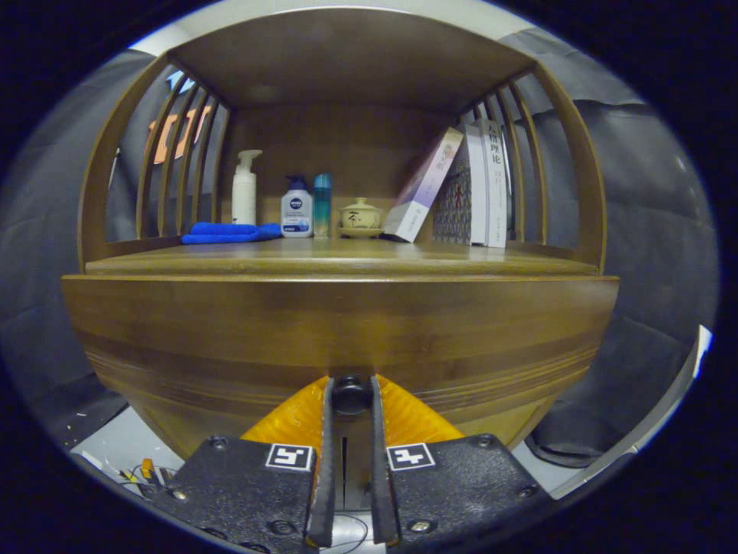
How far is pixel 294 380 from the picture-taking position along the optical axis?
0.152 m

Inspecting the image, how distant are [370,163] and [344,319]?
453 mm

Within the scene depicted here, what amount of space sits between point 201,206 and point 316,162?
260 mm

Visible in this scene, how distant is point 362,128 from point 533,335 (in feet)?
1.785

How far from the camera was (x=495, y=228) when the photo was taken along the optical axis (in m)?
0.349

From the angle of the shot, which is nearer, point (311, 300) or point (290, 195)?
point (311, 300)

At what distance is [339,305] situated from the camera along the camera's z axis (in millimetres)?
147

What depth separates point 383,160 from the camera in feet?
1.577

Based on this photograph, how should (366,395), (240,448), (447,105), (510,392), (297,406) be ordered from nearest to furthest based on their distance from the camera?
1. (240,448)
2. (297,406)
3. (366,395)
4. (510,392)
5. (447,105)

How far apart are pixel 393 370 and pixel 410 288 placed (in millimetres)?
67

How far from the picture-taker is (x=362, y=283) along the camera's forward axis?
14.6cm

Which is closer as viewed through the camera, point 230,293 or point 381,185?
point 230,293

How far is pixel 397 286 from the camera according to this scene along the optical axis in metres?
0.149

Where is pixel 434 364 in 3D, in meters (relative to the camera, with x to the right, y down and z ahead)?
(0.048, 0.071, 0.163)

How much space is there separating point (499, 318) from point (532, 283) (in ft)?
0.129

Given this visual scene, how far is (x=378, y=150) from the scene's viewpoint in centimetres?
47.5

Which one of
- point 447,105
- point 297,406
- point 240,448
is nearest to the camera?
point 240,448

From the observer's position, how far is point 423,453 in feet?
0.203

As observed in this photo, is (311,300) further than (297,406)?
Yes

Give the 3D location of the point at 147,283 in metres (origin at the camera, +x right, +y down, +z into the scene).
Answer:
(-0.153, 0.004, 0.119)

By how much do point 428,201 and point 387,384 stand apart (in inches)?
11.84

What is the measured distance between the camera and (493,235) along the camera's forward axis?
0.352 meters

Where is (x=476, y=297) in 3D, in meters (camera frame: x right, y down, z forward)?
(0.072, 0.015, 0.155)
